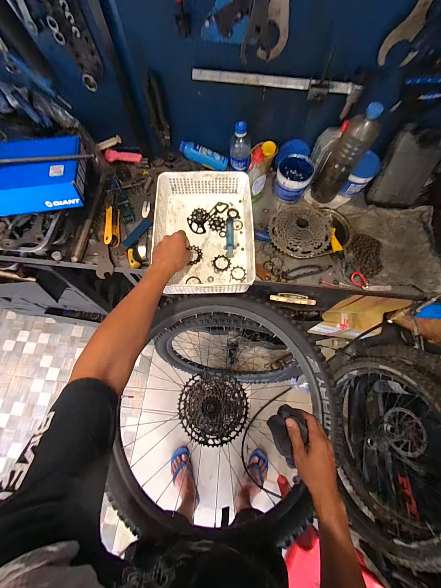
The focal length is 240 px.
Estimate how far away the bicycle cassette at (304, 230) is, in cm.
68.6
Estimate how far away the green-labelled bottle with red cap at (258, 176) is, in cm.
68.6
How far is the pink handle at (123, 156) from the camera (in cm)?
78.3
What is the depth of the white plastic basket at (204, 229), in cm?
63.2
